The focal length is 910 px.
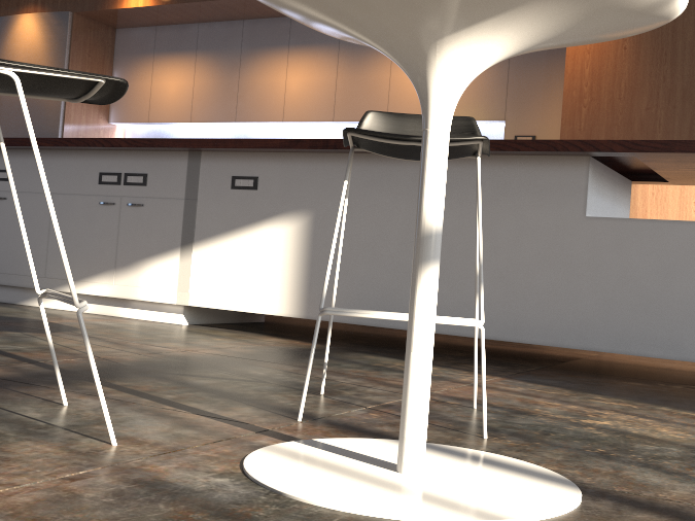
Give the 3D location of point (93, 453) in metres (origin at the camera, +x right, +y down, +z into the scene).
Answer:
(-0.47, 0.36, 1.69)

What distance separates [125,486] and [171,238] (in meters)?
3.40

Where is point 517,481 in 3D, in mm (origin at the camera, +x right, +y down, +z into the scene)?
(316, 410, 1703)

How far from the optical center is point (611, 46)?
230 inches

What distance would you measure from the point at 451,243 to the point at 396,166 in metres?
0.45

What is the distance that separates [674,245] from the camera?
3.61 m

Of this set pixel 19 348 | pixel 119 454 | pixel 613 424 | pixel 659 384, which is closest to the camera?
pixel 119 454

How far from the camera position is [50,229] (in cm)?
521

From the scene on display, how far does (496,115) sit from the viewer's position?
6.77 m

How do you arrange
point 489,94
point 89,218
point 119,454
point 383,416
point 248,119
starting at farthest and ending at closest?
point 248,119
point 489,94
point 89,218
point 383,416
point 119,454

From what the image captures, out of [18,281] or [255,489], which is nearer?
[255,489]

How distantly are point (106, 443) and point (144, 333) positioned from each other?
7.96ft

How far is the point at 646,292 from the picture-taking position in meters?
3.66

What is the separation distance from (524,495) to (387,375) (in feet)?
5.51

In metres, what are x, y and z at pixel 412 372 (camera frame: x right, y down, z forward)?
(0.12, 0.21, 1.69)

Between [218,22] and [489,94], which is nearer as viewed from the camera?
[489,94]

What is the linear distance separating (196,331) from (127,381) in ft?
6.14

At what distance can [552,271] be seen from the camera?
3.84 m

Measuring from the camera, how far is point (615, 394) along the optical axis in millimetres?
3209

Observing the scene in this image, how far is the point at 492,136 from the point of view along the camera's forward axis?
7.03m

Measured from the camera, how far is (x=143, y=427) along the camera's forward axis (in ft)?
6.45

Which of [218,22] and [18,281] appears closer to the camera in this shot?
[18,281]

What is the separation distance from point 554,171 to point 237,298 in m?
1.70
